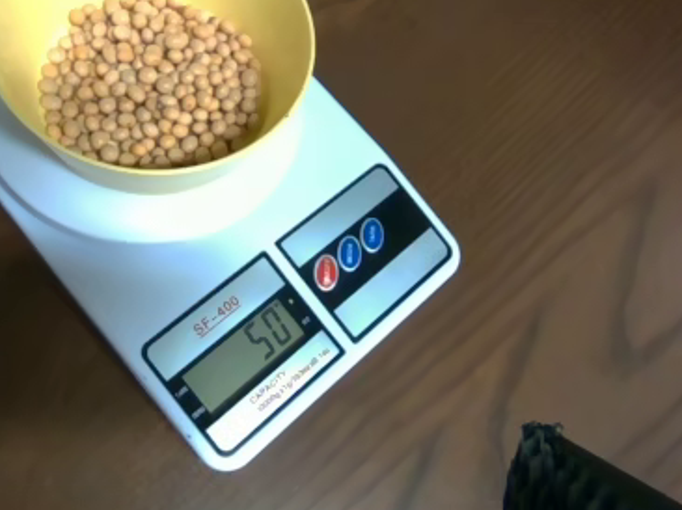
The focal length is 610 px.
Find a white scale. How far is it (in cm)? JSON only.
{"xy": [243, 280], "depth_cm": 25.7}
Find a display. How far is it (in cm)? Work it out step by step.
Location: (252, 348)
Edge pixels: (196, 393), (292, 316)
Apparent span = √((292 - 196)² + (393 - 316)²) = 123 px
Actual span ≈ 5.1 cm
Distance from the camera = focal length × actual span / apparent span = 610 × 5.1 / 123 = 25.3 cm
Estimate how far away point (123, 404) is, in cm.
25.3
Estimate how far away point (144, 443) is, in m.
0.25
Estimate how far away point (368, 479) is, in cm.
25.8
